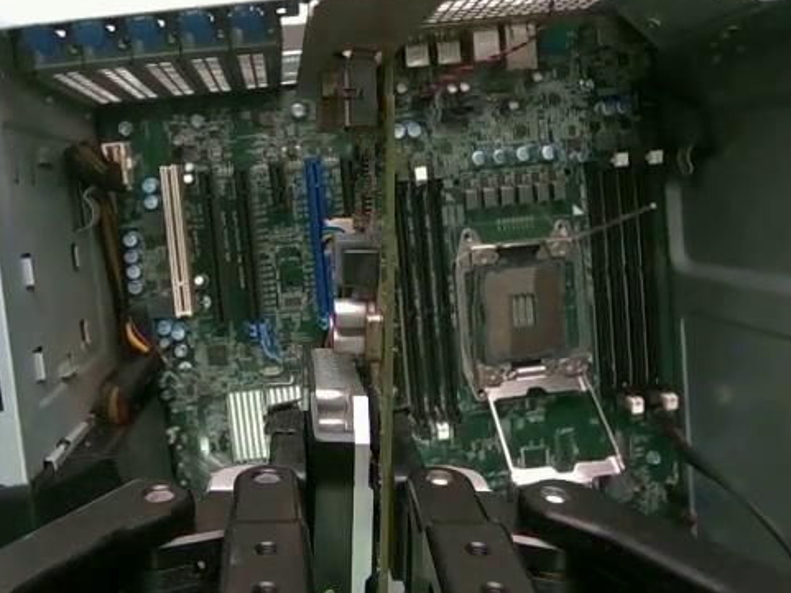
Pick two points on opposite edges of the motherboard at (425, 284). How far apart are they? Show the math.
Actual span ≈ 31.0 cm
Edge pixels: (146, 309), (665, 263)
Apparent span = √((665 - 146)² + (309 - 263)²) = 521 px
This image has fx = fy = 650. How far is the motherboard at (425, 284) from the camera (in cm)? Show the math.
Depth = focal length × actual span / apparent span = 650 × 31.0 / 521 = 38.7 cm
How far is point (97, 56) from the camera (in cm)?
26.5
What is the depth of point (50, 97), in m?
0.301
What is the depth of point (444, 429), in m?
0.375
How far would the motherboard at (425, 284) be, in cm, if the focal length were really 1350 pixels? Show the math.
Depth = focal length × actual span / apparent span = 1350 × 31.0 / 521 = 80.3 cm
